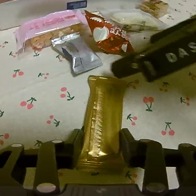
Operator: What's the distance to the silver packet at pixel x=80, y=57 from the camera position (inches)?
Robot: 7.8 inches
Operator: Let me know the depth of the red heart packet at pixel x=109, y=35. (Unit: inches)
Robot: 8.0 inches
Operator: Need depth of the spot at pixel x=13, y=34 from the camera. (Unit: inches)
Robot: 9.5 inches
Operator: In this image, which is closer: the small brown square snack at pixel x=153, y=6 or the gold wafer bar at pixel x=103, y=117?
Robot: the gold wafer bar
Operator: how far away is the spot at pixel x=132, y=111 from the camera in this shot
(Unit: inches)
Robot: 7.3 inches
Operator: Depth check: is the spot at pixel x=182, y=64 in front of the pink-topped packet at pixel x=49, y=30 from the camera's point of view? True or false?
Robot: true
